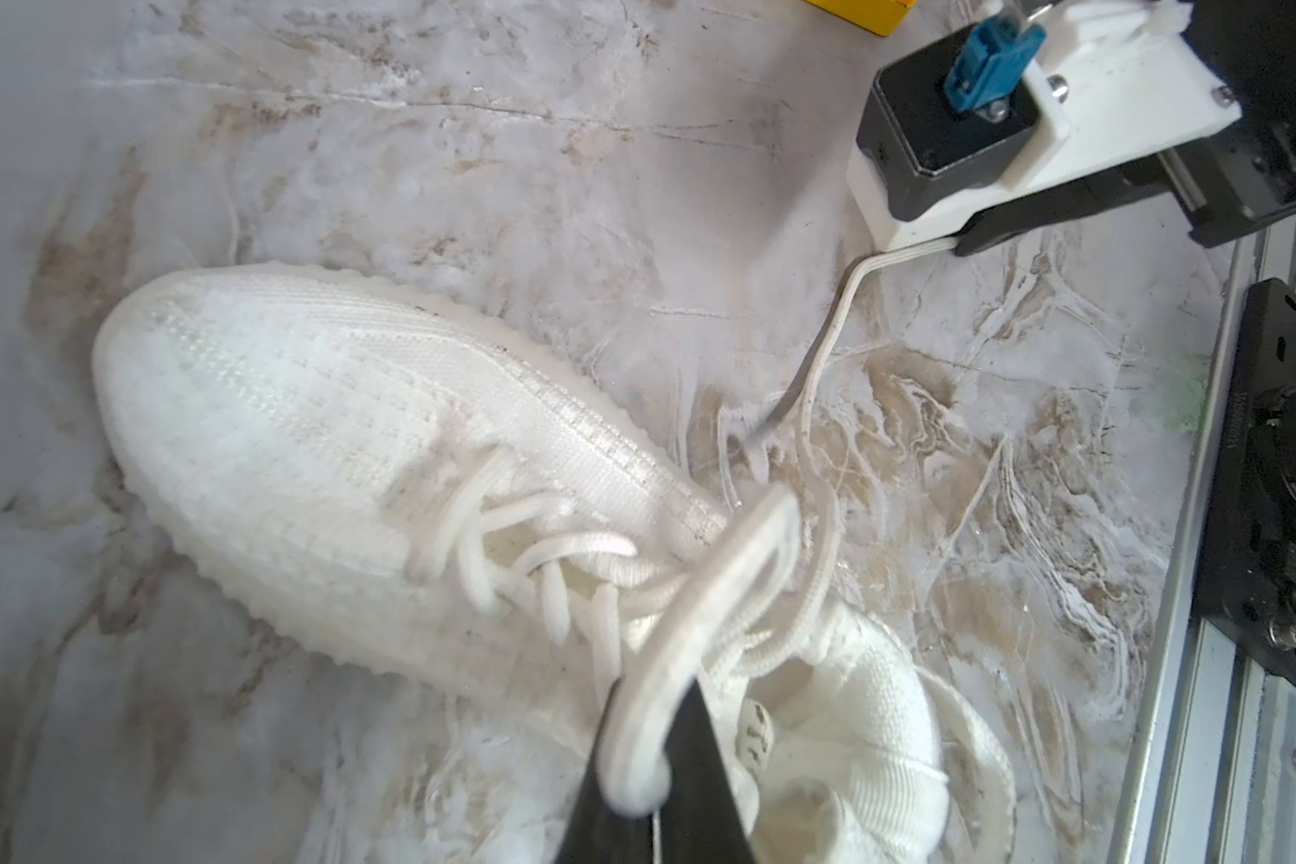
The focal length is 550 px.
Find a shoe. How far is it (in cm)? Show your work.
Pixel: (411, 490)
Endpoints: (102, 327), (941, 763)
Apparent size = √((941 − 102)² + (763 − 327)²) = 946 px
True size ≈ 20.7 cm
Depth = focal length × true size / apparent size = 550 × 20.7 / 946 = 12.0 cm
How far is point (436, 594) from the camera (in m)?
0.119
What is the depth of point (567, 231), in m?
0.197
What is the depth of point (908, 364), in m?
0.233
